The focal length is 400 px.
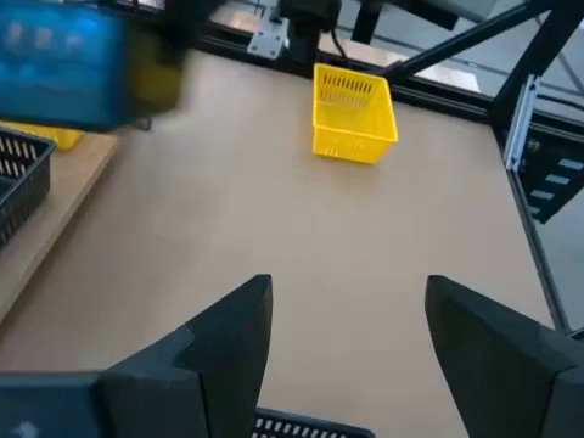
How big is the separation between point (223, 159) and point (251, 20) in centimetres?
37.4

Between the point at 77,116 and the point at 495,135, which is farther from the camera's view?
the point at 495,135

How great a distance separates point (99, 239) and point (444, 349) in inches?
15.82

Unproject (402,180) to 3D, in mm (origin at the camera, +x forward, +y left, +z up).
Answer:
(567, -161, 56)

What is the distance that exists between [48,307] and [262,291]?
35.2 cm

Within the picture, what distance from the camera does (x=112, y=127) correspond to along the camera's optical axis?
18.2 cm

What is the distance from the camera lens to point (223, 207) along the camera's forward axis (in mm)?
474

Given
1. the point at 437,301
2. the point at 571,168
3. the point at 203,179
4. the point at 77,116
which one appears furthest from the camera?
the point at 571,168

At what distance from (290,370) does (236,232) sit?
16.4cm

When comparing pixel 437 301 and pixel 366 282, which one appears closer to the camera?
pixel 437 301

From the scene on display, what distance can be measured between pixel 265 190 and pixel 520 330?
1.460 ft

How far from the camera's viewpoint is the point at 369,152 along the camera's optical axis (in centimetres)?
55.1

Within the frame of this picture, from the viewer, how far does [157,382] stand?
4.6 centimetres

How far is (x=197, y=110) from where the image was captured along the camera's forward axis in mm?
579

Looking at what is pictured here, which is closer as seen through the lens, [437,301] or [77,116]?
[437,301]

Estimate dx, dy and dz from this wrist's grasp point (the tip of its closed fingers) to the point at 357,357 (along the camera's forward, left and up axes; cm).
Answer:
(27.8, -4.8, -11.7)

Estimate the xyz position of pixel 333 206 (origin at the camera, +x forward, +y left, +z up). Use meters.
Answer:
(0.509, -0.055, 0.016)

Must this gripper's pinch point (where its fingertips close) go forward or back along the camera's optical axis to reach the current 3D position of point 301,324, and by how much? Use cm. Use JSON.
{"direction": "forward", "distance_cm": 28.9}

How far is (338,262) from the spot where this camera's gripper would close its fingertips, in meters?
0.348

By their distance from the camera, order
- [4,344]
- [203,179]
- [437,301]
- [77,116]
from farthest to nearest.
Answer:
[203,179]
[4,344]
[77,116]
[437,301]

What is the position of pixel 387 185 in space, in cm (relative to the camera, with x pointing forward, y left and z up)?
(55.4, -13.6, 4.7)

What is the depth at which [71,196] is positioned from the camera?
0.393 m

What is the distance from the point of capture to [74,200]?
15.41 inches

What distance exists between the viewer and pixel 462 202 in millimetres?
561

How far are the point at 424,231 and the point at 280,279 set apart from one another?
0.210 meters

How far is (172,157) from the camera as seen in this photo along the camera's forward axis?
509 millimetres

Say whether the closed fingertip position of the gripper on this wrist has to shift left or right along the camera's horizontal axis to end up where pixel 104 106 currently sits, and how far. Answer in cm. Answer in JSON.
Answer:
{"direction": "left", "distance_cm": 9.8}
